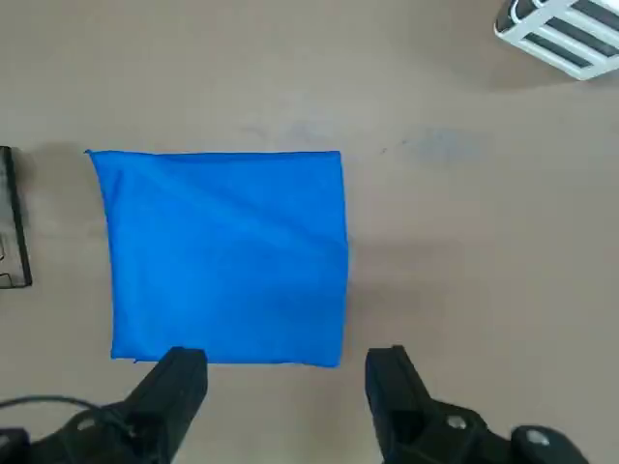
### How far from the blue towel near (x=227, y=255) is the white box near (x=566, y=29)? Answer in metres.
0.560 metres

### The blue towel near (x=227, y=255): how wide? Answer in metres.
0.384 metres

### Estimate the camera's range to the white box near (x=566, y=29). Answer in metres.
0.472 metres

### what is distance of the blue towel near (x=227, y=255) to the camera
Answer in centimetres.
60.0 centimetres

